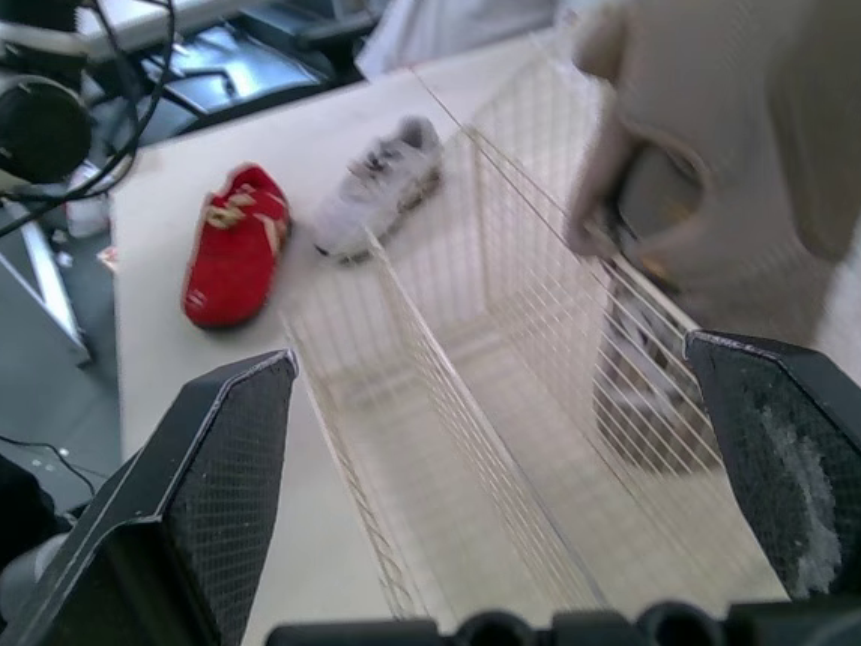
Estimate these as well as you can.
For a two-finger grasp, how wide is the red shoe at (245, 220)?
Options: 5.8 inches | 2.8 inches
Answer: 2.8 inches
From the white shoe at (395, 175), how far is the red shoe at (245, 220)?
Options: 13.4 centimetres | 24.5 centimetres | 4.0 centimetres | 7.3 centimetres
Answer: 13.4 centimetres
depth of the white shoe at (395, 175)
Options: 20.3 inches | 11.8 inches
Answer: 20.3 inches
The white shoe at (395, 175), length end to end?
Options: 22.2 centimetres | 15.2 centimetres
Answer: 15.2 centimetres
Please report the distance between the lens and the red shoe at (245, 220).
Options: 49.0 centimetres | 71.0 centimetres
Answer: 49.0 centimetres
